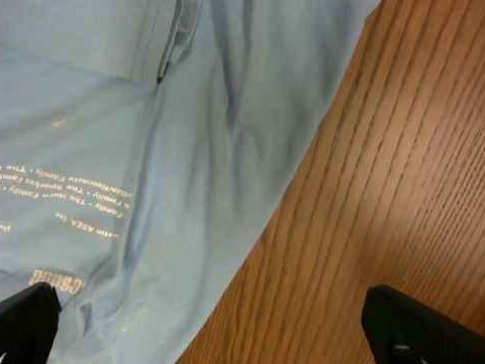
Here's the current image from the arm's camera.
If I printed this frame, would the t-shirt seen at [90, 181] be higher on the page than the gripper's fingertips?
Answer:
Yes.
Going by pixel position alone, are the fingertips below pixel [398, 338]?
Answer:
No.
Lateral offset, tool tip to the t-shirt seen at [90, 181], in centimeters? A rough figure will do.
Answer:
Left: 9 cm.
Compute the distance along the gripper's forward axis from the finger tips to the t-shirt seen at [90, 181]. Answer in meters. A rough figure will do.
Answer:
About 0.14 m.
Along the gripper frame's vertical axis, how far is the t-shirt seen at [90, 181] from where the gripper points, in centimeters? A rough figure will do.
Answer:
Down: 3 cm.
